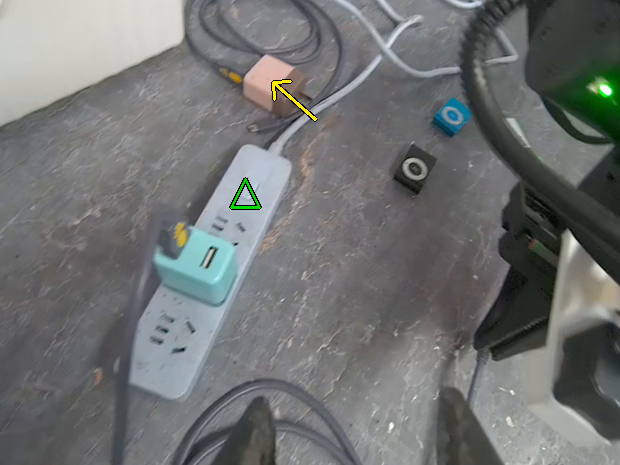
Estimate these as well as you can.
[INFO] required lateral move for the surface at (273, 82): left
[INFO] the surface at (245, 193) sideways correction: left 7.9 cm
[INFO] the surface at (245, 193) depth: 31.4 cm
